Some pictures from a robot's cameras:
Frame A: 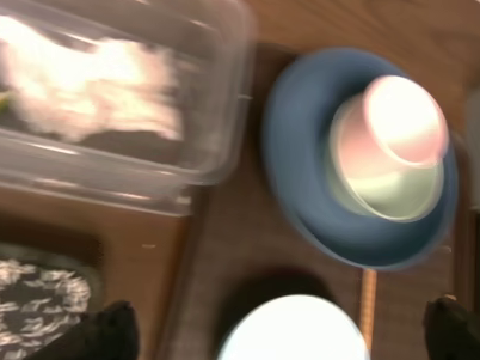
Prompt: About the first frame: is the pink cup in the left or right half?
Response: right

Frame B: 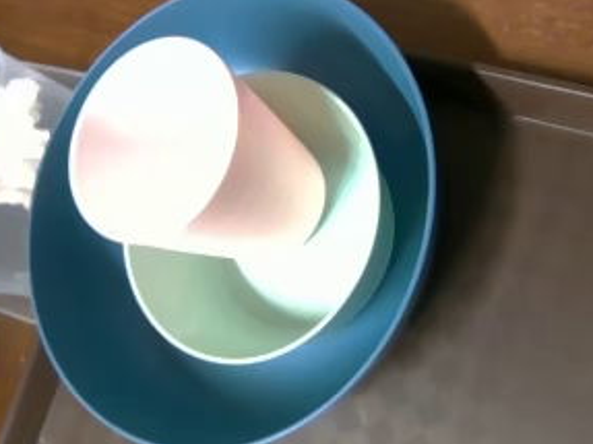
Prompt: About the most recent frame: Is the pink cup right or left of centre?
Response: left

